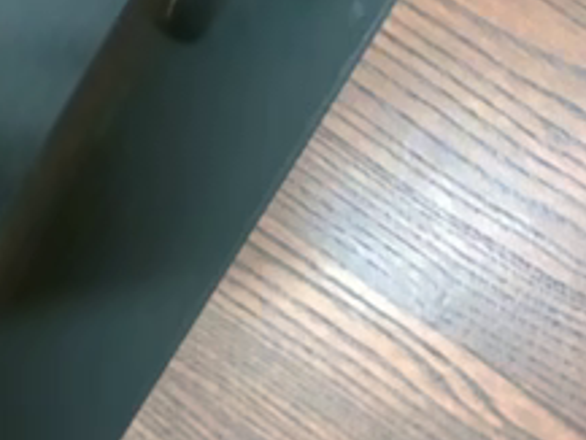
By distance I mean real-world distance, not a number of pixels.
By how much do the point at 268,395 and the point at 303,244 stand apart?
0.060 meters

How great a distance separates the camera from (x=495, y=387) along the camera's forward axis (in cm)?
35.2

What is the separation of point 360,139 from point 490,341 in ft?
0.295

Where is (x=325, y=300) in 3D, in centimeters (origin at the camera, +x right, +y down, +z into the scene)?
(1.1, 3.0, 34.4)

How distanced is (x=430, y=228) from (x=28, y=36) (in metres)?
0.165

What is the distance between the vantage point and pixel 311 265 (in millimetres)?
342

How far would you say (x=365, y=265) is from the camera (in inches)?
13.52

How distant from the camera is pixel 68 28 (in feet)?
0.999

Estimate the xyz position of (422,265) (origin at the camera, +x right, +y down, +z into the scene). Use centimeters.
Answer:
(4.7, 1.7, 34.5)

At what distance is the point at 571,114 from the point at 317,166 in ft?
0.309

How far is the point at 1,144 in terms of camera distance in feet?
1.007

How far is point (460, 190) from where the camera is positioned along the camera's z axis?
0.343 m

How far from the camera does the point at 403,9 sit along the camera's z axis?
0.336 m

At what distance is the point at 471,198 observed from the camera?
0.344 m

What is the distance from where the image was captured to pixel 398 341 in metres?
0.347

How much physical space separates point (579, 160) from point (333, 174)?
0.090 metres

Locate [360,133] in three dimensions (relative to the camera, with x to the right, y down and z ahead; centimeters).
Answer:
(2.4, -3.3, 33.8)
